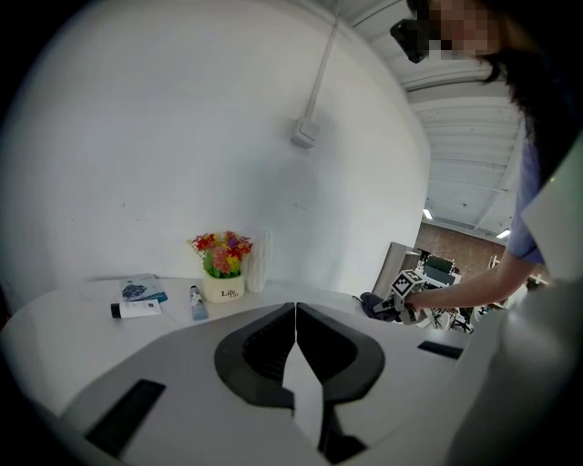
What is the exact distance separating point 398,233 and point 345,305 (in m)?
0.980

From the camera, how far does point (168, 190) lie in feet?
0.976

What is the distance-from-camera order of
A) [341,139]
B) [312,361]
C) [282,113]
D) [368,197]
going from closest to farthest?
[312,361] < [282,113] < [341,139] < [368,197]

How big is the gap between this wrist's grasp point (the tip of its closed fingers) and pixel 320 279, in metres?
0.613

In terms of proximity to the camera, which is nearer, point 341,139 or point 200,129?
point 200,129

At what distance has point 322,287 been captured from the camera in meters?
0.705

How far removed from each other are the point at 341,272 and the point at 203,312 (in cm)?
68.9

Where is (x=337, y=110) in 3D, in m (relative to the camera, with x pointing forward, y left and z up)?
(0.476, -0.197, 0.558)

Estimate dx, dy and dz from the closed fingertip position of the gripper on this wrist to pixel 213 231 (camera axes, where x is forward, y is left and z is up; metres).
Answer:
(0.281, 0.255, 0.063)

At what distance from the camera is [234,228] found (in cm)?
42.1

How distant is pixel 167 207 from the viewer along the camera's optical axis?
0.307m

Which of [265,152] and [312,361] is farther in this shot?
[265,152]

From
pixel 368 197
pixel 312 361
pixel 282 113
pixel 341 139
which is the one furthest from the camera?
pixel 368 197

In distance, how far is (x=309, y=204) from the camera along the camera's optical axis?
533 mm

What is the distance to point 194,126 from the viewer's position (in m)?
0.281

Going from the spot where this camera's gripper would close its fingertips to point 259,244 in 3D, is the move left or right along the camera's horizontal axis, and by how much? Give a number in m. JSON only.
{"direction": "left", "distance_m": 0.109}

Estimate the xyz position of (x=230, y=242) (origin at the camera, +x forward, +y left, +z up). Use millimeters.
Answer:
(346, 168, -20)

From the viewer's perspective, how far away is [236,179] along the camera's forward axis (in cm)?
38.5

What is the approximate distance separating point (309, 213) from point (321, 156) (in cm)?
23.8

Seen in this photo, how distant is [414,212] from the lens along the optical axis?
3.976 feet

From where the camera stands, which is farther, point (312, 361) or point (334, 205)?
point (334, 205)

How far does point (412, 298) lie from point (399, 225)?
0.971 m

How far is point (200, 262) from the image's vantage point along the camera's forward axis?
392mm

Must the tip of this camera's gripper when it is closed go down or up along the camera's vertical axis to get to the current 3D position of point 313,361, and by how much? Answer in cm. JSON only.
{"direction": "down", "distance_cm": 3.7}

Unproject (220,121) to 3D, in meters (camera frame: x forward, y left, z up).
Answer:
(0.310, 0.214, 0.336)

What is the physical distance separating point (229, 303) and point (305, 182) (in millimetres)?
482

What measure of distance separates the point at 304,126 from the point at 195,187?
0.399 metres
